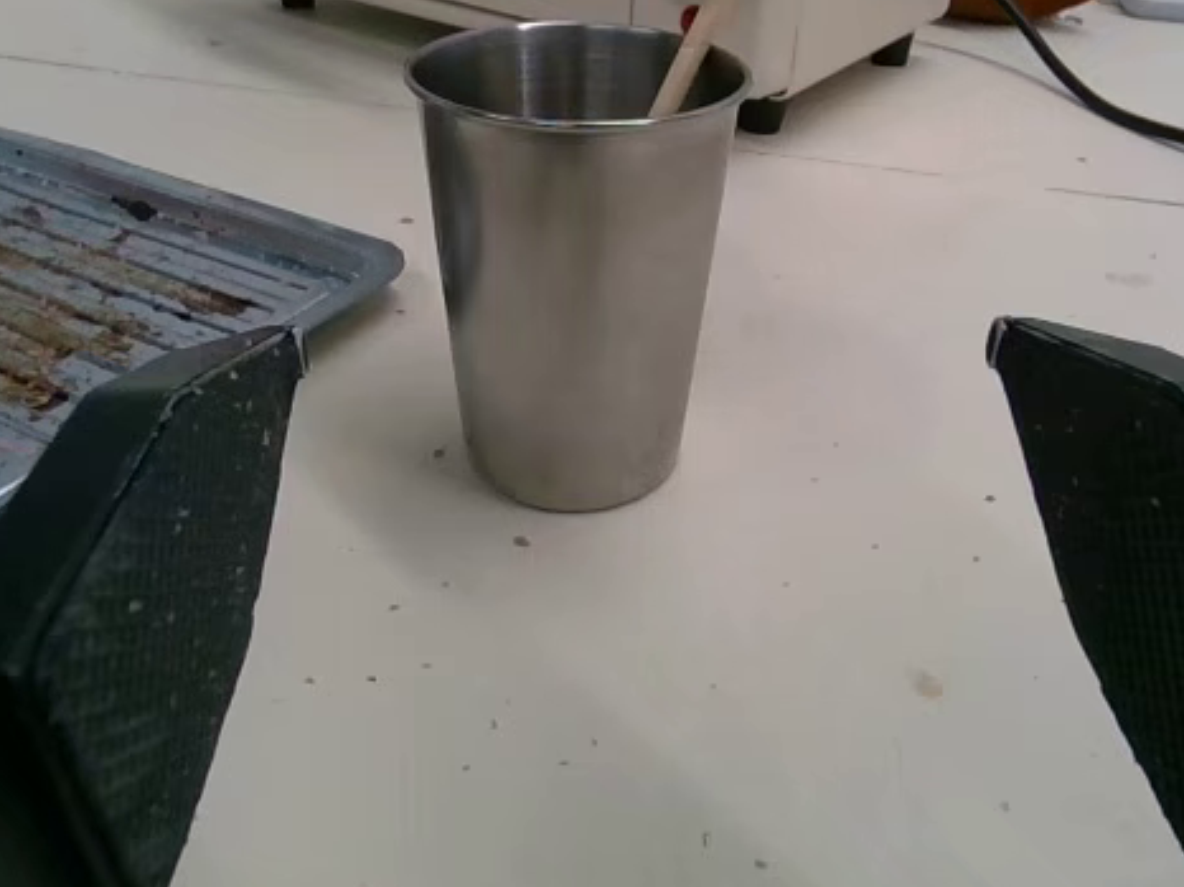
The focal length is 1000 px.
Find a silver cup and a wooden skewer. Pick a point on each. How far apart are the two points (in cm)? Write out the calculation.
Silver cup: at (575, 202), depth ≈ 16.8 cm
Wooden skewer: at (687, 80), depth ≈ 19.8 cm
Gap across the image ≈ 3.5 cm
Depth gap = 19.8 − 16.8 = 3.0 cm
Total distance = √(gap across the image² + depth gap²) = √(3.5² + 3.0²) = 4.6 cm
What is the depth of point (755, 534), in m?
0.202
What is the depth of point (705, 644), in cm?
17.6
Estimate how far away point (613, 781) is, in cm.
15.2
